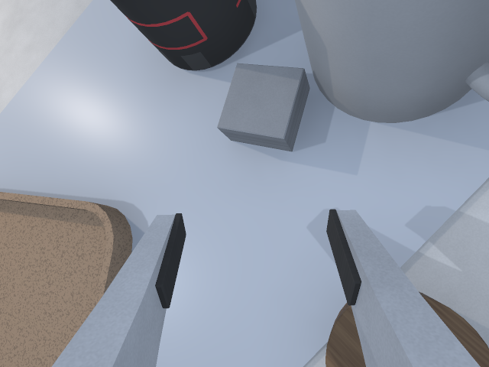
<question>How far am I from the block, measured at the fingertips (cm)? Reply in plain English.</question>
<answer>Right now, the block is 7.0 centimetres from the gripper tips.</answer>
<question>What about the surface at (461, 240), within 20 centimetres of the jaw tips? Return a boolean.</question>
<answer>true</answer>
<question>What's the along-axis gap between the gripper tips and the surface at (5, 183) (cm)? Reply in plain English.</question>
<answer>Along where the gripper points, the separation between its tips and the surface at (5, 183) is 11.4 centimetres.</answer>
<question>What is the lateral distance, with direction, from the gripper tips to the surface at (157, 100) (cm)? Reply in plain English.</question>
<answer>To line the gripper up with the surface at (157, 100), it needs to move 6.7 centimetres left.</answer>
